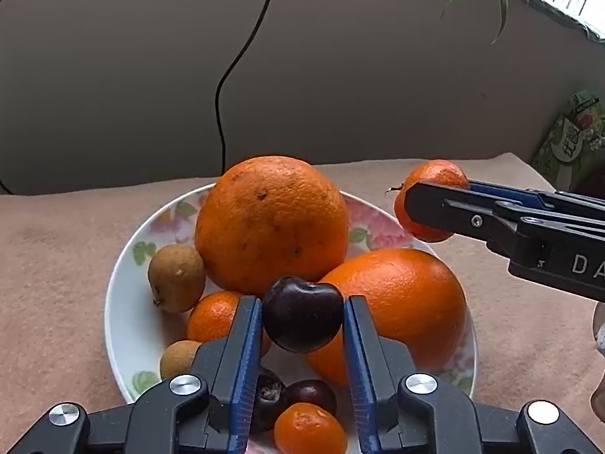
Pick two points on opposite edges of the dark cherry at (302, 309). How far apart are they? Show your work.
Actual size: about 2.1 cm
Opposite edges: (295, 352), (308, 282)
Size in pixels = sqrt((308 - 295)^2 + (352 - 282)^2) = 71 px
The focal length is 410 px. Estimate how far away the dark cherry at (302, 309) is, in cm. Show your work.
Depth = focal length * actual size / size in pixels = 410 * 2.1 / 71 = 12.1 cm
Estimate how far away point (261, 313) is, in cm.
11.4
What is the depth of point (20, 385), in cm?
13.7
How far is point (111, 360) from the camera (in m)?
0.14
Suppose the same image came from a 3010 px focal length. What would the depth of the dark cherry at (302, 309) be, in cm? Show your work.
Depth = focal length * actual size / size in pixels = 3010 * 2.1 / 71 = 89.0 cm
